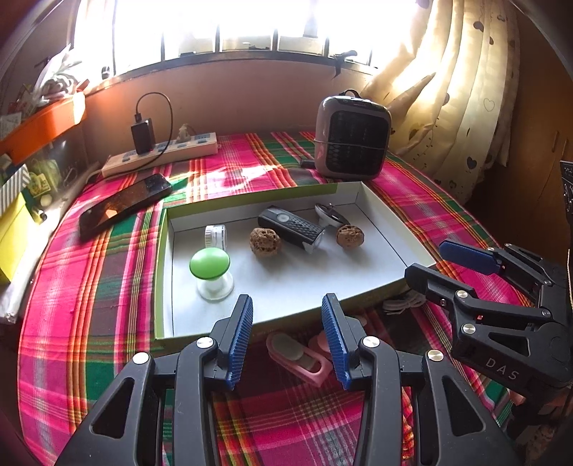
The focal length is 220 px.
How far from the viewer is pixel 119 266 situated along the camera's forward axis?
0.632ft

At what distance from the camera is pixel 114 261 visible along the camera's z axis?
197mm

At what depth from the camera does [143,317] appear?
158 millimetres

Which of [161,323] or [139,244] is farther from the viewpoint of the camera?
[139,244]

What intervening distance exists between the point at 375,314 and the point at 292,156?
13.01 inches

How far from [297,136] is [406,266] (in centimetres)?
41.5

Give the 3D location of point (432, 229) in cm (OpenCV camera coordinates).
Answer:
(21.5, -2.1, 27.4)

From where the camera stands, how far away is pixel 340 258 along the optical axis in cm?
22.1

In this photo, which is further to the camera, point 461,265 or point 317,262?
point 317,262

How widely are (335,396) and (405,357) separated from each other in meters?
0.089

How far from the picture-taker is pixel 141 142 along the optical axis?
0.334 meters

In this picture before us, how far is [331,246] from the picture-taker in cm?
23.3

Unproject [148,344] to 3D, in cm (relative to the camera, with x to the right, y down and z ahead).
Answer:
(-11.4, 8.3, 14.2)

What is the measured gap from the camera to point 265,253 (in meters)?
0.203

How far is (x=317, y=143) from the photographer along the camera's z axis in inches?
12.26

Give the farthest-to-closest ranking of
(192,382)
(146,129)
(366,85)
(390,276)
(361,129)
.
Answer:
1. (366,85)
2. (146,129)
3. (361,129)
4. (390,276)
5. (192,382)

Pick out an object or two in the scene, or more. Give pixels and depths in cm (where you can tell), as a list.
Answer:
- white cable [403,303]
- small white jar [215,236]: 19.8 cm
- black bike light [291,228]: 21.5 cm
- grey fan heater [353,134]: 28.6 cm
- black phone [124,204]: 25.1 cm
- charger [143,137]: 32.9 cm

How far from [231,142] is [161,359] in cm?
47.0
